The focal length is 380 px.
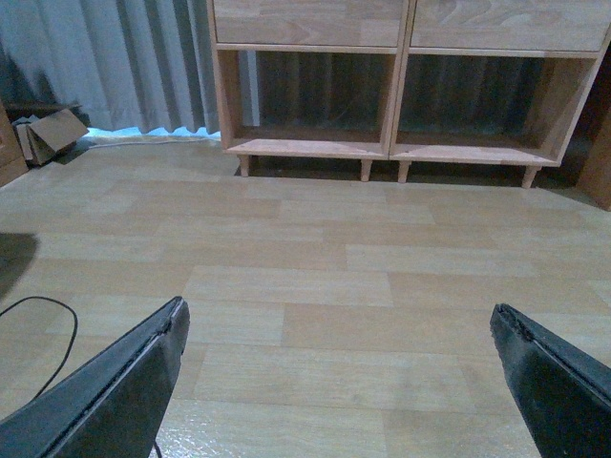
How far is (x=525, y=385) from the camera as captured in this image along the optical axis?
87 mm

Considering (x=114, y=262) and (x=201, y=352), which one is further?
(x=114, y=262)

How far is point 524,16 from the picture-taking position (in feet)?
3.545

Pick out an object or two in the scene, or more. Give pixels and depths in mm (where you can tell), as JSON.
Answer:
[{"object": "shelf", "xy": [401, 148], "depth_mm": 1474}, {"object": "black cable", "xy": [74, 325]}, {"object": "cardboard box", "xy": [52, 134]}]

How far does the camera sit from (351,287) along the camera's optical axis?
909 millimetres

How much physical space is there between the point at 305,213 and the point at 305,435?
72.3 cm

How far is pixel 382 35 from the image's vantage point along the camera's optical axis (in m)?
1.127

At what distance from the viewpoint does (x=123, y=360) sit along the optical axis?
0.245 ft

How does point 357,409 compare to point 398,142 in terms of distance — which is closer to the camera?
point 357,409

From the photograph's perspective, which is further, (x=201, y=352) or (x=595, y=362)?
(x=201, y=352)

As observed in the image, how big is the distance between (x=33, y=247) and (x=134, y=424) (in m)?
1.188

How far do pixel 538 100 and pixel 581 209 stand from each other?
1.735 ft

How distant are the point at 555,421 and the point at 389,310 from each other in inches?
31.05

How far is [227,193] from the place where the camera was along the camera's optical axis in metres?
1.332

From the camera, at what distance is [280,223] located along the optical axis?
1.158 m

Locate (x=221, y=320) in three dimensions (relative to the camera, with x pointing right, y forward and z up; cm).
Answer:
(-17.7, 81.1, -18.4)

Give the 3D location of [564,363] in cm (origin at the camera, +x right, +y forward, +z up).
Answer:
(5.3, 7.7, -2.6)

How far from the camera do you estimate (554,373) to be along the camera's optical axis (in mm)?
79
